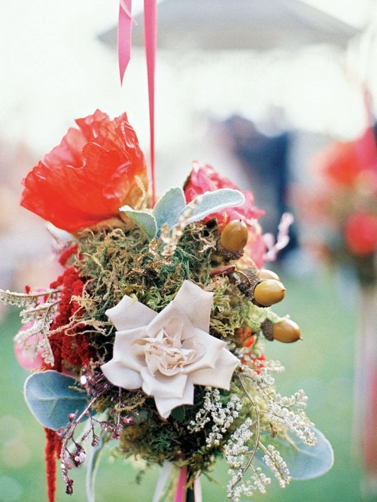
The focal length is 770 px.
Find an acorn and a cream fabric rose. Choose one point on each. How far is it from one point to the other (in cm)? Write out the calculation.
Acorn: at (233, 240), depth ~ 47.8 cm
Cream fabric rose: at (168, 349), depth ~ 45.4 cm
Difference across the image ~ 7.6 cm
Depth difference = 47.8 - 45.4 = 2.4 cm
Distance = sqrt(difference across the image**2 + depth difference**2) = sqrt(7.6**2 + 2.4**2) = 8.0 cm
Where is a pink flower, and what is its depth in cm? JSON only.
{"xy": [229, 214], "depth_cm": 50.7}
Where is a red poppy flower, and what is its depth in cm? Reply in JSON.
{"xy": [88, 174], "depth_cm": 48.0}
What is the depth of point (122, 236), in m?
0.499
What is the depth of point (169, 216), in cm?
48.8
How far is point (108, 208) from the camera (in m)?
0.500
